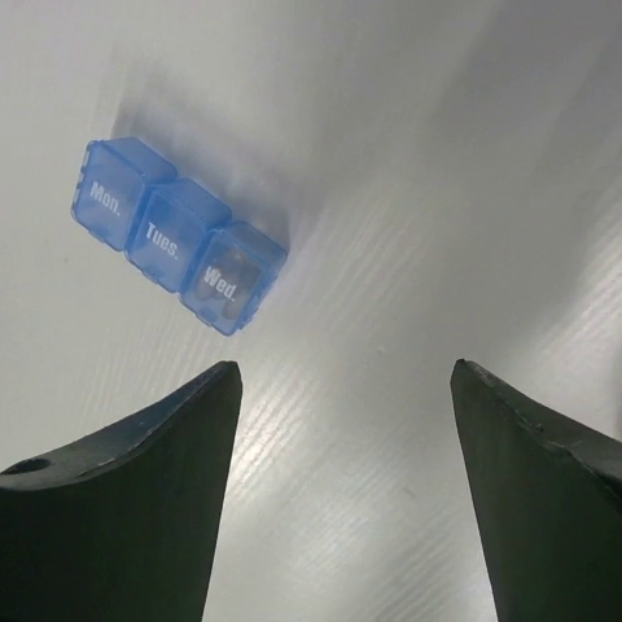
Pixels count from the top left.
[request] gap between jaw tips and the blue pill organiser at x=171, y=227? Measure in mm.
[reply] 92 mm away.
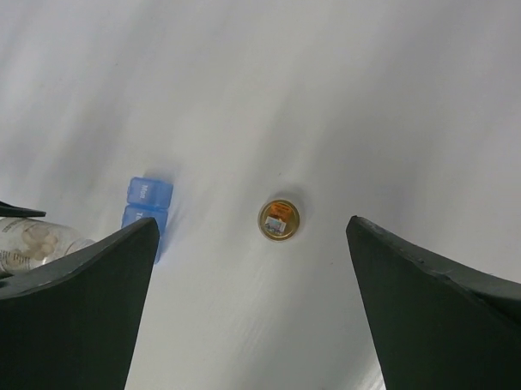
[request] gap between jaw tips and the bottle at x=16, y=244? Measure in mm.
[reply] 248 mm away.
